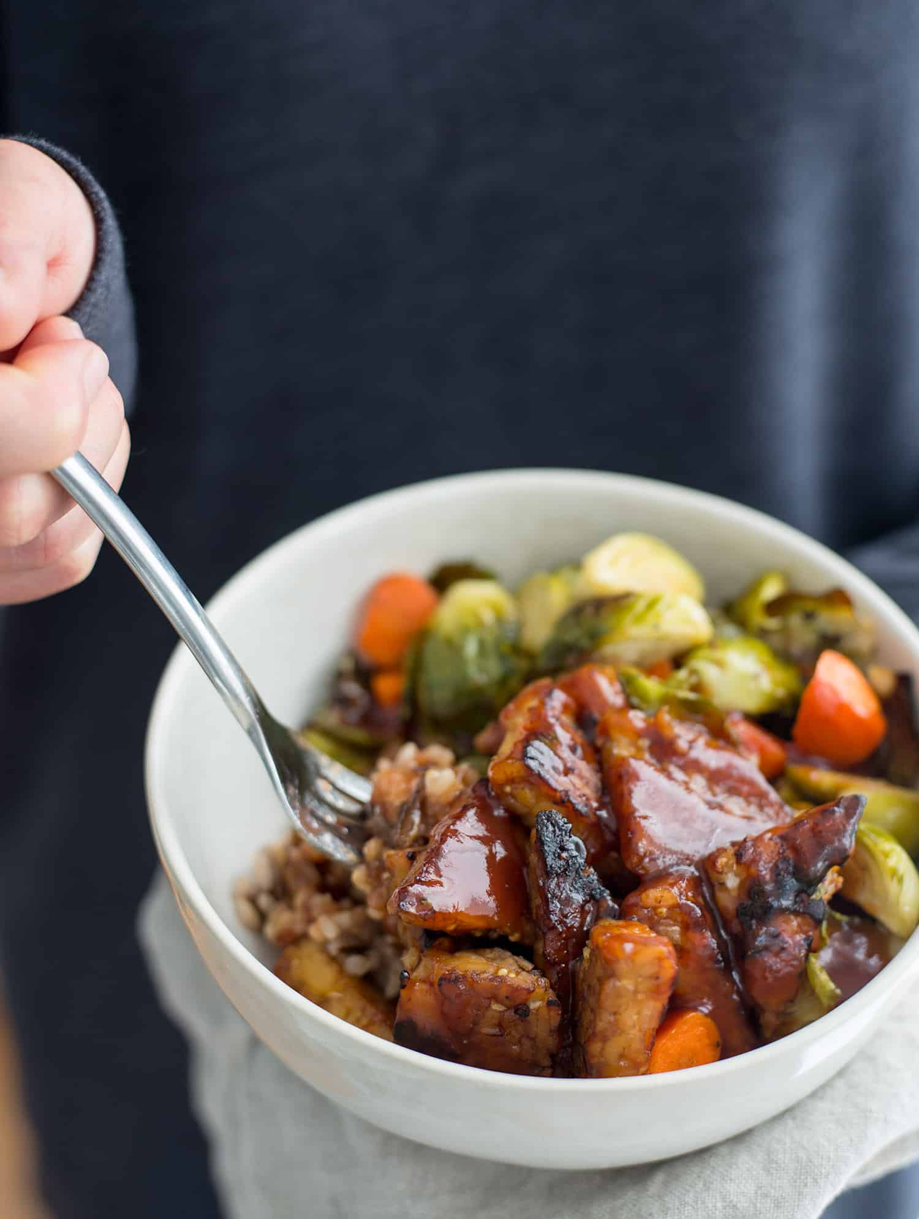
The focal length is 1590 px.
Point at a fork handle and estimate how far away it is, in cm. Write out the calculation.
Position in the image: (163, 588)
Opposite edges: (68, 458), (261, 749)
Span in the image = sqrt((261 - 68)**2 + (749 - 458)**2) = 349 px
Actual span ~ 7.3 cm
Distance from the camera = focal length * actual span / span in the image = 1590 * 7.3 / 349 = 33.3 cm
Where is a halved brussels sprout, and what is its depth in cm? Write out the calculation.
Position in the image: (626, 630)
Opposite edges: (543, 646), (708, 617)
Span in the image = sqrt((708 - 543)**2 + (646 - 617)**2) = 168 px
Actual span ~ 4.1 cm
Distance from the camera = focal length * actual span / span in the image = 1590 * 4.1 / 168 = 38.8 cm
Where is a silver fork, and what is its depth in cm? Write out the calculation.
Position in the image: (279, 746)
Opposite edges: (70, 457), (359, 856)
Span in the image = sqrt((359 - 70)**2 + (856 - 457)**2) = 493 px
Actual span ~ 11.1 cm
Distance from the camera = focal length * actual span / span in the image = 1590 * 11.1 / 493 = 35.8 cm
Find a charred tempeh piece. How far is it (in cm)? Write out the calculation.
Position in the image: (780, 899)
Opposite edges: (763, 1033), (812, 809)
Span in the image = sqrt((812 - 763)**2 + (1033 - 809)**2) = 229 px
Actual span ~ 4.7 cm
Distance from the camera = focal length * actual span / span in the image = 1590 * 4.7 / 229 = 32.6 cm
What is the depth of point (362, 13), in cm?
40.2
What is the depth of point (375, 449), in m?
0.475
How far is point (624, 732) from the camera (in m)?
0.352
